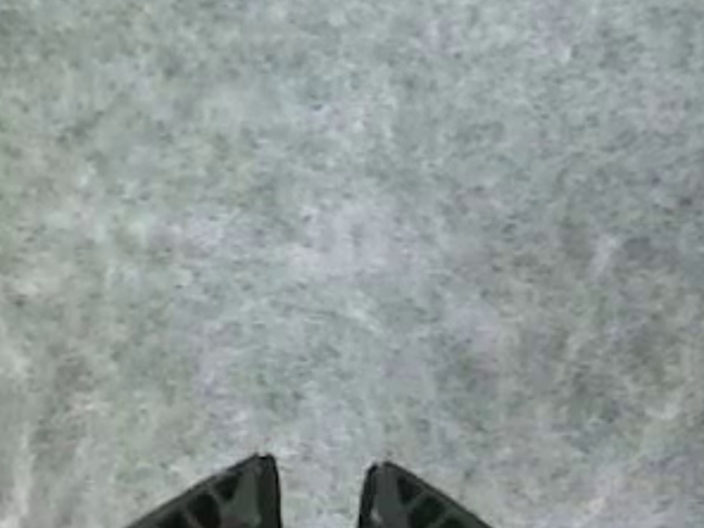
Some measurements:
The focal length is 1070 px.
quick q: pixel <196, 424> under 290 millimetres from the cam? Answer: Yes.
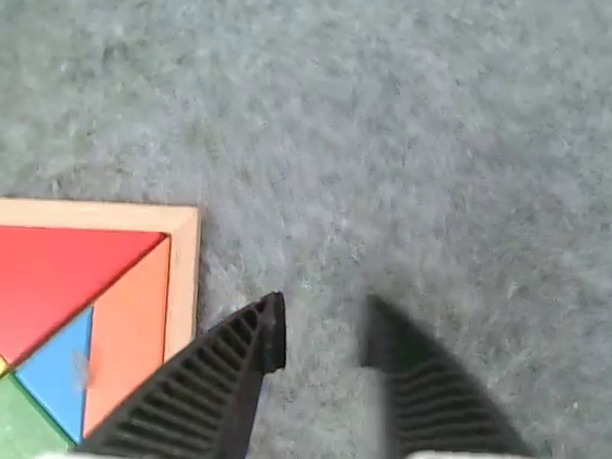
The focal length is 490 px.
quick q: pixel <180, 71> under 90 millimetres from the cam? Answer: No.
